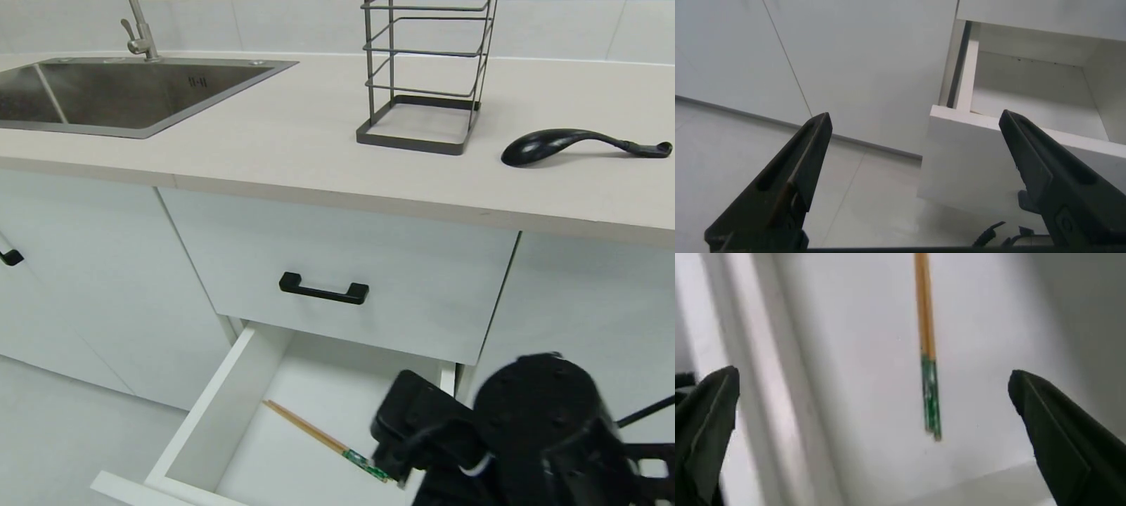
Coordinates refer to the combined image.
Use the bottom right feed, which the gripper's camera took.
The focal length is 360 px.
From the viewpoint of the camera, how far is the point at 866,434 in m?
0.337

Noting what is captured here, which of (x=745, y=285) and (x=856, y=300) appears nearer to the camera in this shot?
(x=745, y=285)

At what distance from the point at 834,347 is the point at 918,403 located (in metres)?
0.099

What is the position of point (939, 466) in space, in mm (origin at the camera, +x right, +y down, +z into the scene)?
(34, 80, 336)

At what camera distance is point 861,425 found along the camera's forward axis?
33.8 centimetres

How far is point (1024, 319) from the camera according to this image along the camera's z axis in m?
0.376

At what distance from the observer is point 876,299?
0.368 meters

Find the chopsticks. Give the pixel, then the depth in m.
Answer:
(924, 322), 0.364 m

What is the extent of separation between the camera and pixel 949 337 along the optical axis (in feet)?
1.198

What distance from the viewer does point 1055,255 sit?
15.42 inches

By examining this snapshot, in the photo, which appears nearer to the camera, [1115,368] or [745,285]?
[745,285]

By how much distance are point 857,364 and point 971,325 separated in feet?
0.393

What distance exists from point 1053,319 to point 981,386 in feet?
0.330

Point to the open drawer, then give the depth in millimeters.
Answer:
(749, 322), 206 millimeters

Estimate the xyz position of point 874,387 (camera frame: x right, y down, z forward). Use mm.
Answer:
(-26, 8, 347)

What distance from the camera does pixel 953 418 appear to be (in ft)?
1.140

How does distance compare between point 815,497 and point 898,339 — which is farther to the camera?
point 898,339

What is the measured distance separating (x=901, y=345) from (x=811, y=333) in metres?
0.091

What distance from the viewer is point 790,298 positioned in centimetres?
35.9
